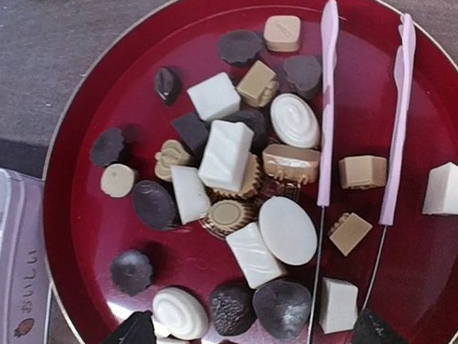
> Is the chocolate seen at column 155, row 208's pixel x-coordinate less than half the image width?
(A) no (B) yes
B
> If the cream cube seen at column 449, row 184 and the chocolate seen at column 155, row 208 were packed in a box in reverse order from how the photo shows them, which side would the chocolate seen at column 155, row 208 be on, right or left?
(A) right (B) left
A
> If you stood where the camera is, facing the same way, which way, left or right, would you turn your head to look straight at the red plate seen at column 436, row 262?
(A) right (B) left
A
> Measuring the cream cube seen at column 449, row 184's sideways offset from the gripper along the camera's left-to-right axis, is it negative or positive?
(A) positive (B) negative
A
